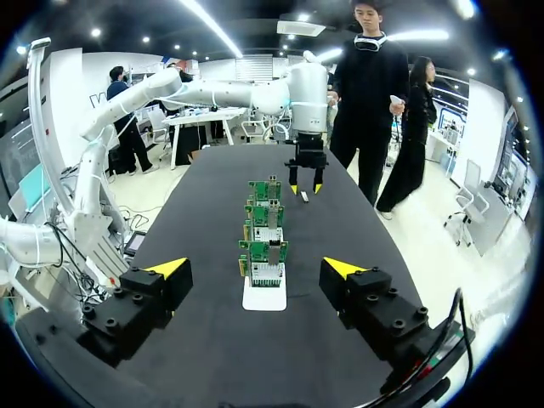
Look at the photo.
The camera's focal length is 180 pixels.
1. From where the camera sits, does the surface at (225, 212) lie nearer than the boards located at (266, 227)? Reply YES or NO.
NO.
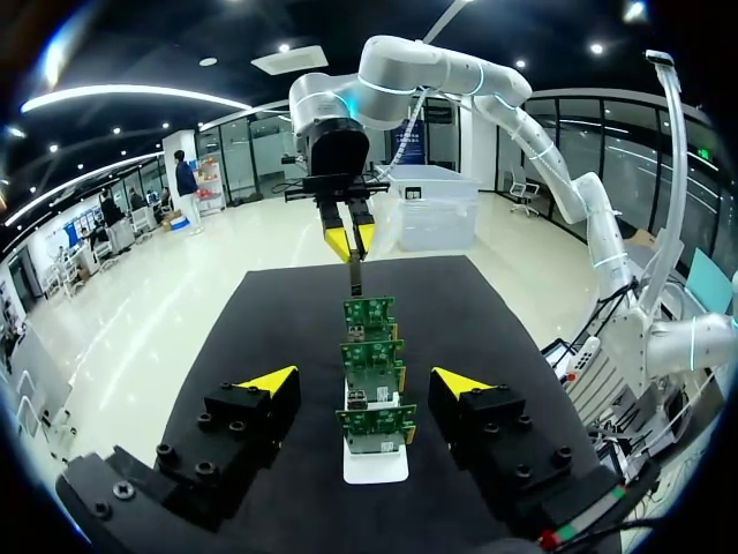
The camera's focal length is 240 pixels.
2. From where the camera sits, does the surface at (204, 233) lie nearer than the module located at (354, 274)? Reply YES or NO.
NO.
